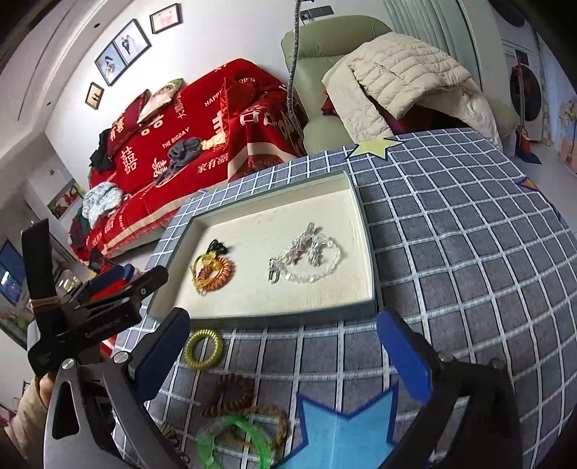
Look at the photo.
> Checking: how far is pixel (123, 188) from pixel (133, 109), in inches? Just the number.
32.7
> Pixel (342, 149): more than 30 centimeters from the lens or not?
yes
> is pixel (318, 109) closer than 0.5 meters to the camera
no
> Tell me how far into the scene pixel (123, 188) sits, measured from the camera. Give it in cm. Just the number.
181.2
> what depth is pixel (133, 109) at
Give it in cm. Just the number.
136.6
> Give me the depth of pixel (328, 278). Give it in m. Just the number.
0.234
